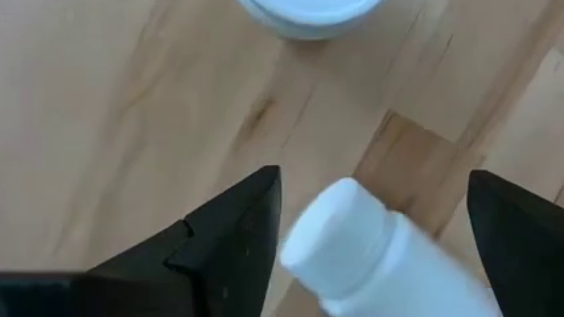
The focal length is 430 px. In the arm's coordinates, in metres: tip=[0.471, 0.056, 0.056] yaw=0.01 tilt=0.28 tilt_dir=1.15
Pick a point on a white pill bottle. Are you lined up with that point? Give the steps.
White pill bottle: pixel (379, 264)
Spot straight below the gripper: (354, 157)
Offset right in the picture ≈ 0.003 m
Offset up in the picture ≈ -0.027 m
Picture right, in the arm's axes = (cos(yaw), sin(yaw)) = (cos(0.01), sin(0.01)) = (1.000, 0.010)
Picture up, in the arm's axes = (-sin(yaw), cos(yaw)) = (-0.010, 1.000)
Move = offset right × picture right + offset up × picture up = 0.003 × (1.000, 0.010) + (-0.027) × (-0.010, 1.000) = (0.003, -0.027) m
Target = tip + move = (0.471, 0.056) + (0.003, -0.027) = (0.474, 0.029) m
Distance to move = √(0.003² + (-0.027)²) = 0.027 m
Lined up (within 0.02 m)? 0.027 ≥ 0.02, so no
